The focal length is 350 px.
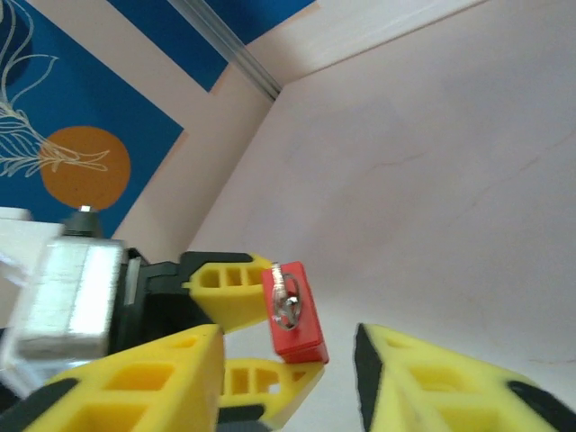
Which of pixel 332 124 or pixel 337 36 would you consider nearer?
pixel 332 124

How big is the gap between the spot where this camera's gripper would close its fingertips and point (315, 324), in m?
0.055

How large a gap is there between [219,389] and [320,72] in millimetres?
776

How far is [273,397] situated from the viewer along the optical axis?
151mm

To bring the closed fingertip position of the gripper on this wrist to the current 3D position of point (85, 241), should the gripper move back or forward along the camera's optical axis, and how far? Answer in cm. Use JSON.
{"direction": "forward", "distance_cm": 2.6}

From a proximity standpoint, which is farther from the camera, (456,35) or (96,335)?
(456,35)

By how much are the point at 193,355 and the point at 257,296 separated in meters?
0.111

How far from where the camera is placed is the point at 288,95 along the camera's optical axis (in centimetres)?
82.7

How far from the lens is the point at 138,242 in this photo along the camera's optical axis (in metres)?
0.729

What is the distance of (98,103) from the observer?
26.71 inches

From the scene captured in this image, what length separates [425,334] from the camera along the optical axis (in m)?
0.307

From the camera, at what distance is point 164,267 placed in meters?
0.181

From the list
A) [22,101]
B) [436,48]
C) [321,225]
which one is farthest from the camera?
[22,101]

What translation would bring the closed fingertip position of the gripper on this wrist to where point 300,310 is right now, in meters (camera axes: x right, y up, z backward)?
(0.005, -0.007, -0.057)

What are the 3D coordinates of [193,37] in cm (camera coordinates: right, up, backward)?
(-20.7, 40.1, -78.9)

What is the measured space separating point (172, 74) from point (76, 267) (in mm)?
748

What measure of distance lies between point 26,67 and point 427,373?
778 millimetres

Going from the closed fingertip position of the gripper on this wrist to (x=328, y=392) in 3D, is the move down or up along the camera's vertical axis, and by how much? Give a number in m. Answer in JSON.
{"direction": "down", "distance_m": 0.136}

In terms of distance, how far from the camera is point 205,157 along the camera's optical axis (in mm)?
812

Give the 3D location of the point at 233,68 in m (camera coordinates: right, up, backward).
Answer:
(-0.127, 0.356, -0.853)

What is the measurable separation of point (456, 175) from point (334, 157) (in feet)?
0.700

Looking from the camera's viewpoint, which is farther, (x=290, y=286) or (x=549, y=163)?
(x=549, y=163)

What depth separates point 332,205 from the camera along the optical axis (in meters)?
0.491

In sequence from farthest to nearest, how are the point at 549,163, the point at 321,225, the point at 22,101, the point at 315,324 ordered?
the point at 22,101, the point at 321,225, the point at 549,163, the point at 315,324

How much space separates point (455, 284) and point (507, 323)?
52 mm

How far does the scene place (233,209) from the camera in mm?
696

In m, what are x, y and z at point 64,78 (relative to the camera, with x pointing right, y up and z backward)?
(-0.408, 0.253, -0.644)
